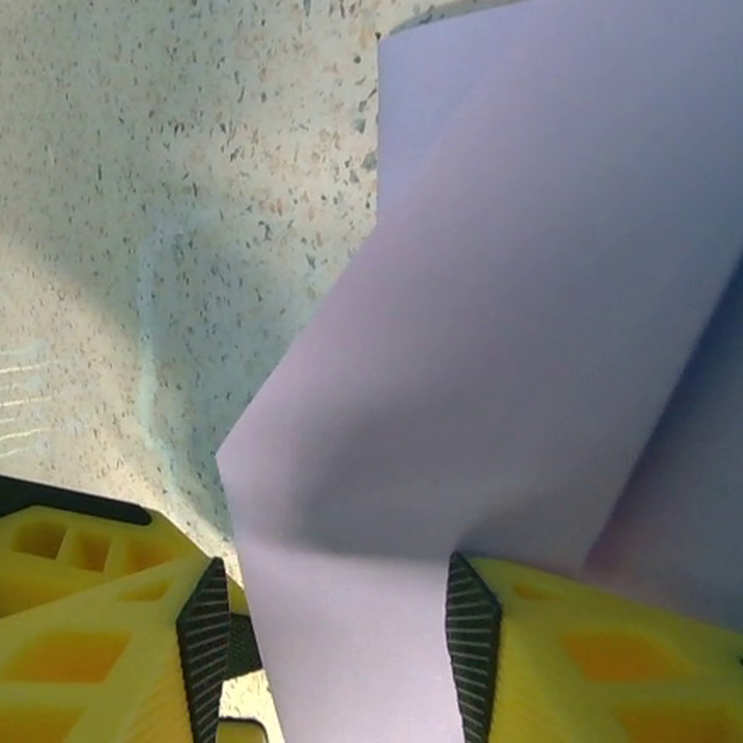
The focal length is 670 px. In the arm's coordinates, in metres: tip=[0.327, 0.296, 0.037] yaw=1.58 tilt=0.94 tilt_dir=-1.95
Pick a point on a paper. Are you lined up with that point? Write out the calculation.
Paper: pixel (470, 394)
Spot straight below the gripper: (396, 565)
Error right in the picture ≈ 0.010 m
Error up in the picture ≈ 0.028 m
Picture right, in the arm's axes = (cos(yaw), sin(yaw)) = (cos(1.58), sin(1.58)) = (-0.009, 1.000)
Picture up, in the arm's axes = (-sin(yaw), cos(yaw)) = (-1.000, -0.009)
Move = error right · picture right + error up · picture up = 0.010 · (-0.009, 1.000) + 0.028 · (-1.000, -0.009) = (-0.028, 0.010) m
Goal = tip + move = (0.327, 0.296) + (-0.028, 0.010) = (0.299, 0.306) m
Length of the move = √((-0.028)² + 0.010²) = 0.030 m
Lined up (within 0.02 m)? 0.030 ≥ 0.02, so no
